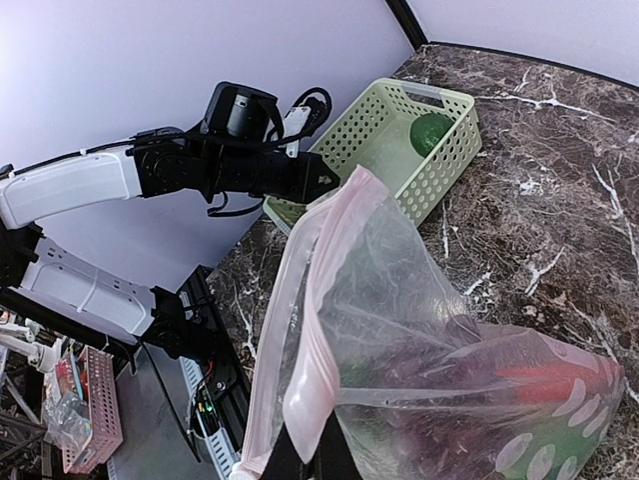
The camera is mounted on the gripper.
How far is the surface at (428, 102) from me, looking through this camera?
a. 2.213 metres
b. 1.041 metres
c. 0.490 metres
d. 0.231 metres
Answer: c
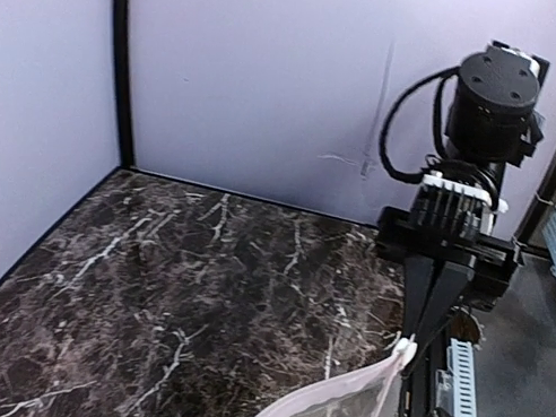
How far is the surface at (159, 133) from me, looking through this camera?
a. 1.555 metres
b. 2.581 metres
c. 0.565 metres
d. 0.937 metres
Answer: d
